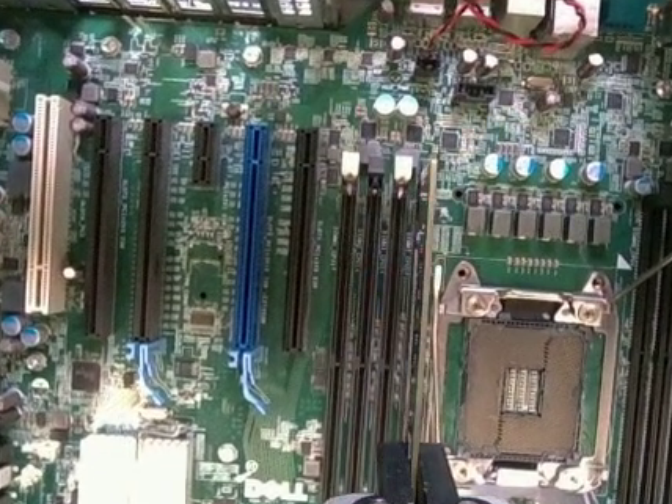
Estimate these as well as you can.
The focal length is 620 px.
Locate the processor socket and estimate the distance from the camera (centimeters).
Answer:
column 518, row 390, 25 cm
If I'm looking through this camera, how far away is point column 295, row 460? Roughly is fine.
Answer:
25 cm.
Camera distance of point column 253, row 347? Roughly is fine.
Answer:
25 cm.
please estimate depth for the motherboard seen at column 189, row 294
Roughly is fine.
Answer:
26 cm.
